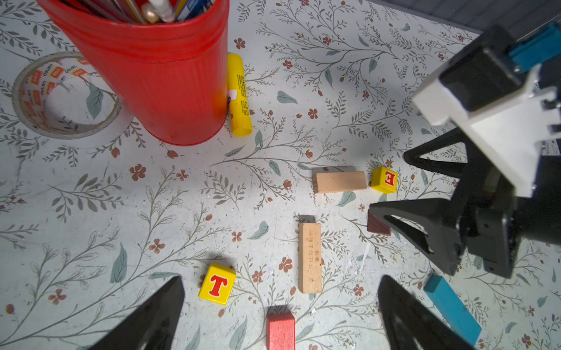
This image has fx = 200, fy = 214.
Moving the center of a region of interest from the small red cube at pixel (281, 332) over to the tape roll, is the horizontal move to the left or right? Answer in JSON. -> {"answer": "left"}
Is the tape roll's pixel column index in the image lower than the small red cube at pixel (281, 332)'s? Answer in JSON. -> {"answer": "yes"}
